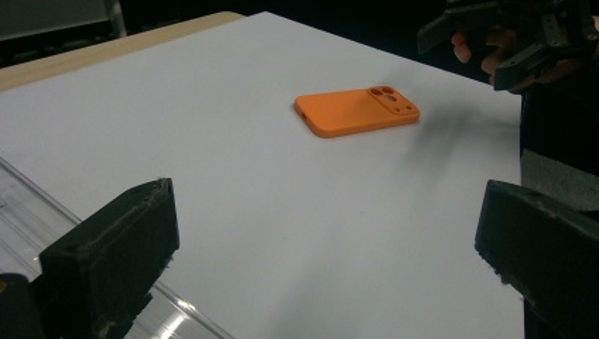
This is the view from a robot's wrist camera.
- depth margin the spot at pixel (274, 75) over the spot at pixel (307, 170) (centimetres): 13.3
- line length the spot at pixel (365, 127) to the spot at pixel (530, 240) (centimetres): 28.8
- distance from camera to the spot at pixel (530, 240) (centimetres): 7.0
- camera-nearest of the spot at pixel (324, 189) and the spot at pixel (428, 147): spot at pixel (324, 189)
